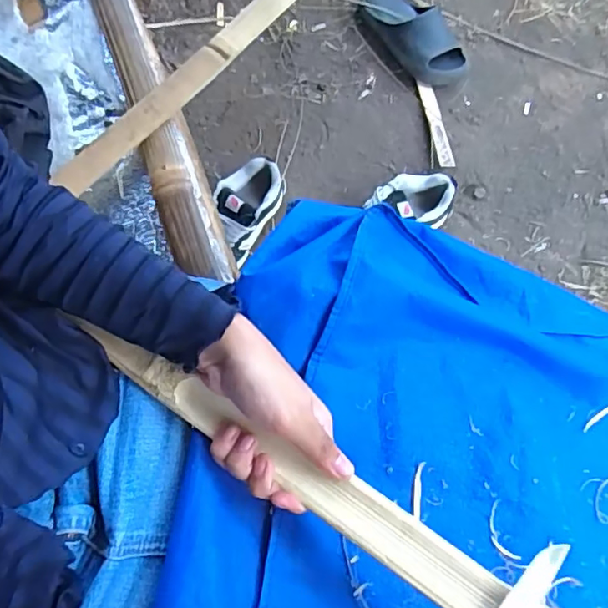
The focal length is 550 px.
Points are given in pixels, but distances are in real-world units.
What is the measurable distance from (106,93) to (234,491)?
47.6cm

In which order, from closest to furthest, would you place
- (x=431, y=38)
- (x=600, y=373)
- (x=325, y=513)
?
(x=325, y=513)
(x=600, y=373)
(x=431, y=38)

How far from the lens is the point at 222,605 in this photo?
1.149 ft

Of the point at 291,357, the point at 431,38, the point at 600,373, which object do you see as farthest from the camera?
the point at 431,38

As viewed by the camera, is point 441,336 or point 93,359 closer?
point 93,359

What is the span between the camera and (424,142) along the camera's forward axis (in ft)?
3.793

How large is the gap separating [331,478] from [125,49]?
1.760 ft

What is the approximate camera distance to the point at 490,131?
1.201 meters

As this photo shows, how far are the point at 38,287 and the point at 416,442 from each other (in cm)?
30.2

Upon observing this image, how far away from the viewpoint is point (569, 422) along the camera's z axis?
1.636 ft

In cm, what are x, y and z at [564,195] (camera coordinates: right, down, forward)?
(54.6, -22.8, 116.4)

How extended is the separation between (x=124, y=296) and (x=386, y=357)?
0.646 ft

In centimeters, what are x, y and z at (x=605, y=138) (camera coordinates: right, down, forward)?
(65.0, -35.8, 119.2)

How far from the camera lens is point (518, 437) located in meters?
0.448

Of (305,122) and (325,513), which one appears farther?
(305,122)

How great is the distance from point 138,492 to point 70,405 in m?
0.075

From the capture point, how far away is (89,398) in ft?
1.250

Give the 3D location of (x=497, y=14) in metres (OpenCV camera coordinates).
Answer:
(0.443, -0.665, 1.265)

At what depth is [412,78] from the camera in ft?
3.939

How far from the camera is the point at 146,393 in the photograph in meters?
0.395

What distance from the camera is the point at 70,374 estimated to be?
0.385 metres

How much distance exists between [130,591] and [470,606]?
0.214 m

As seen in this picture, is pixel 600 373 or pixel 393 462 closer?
pixel 393 462
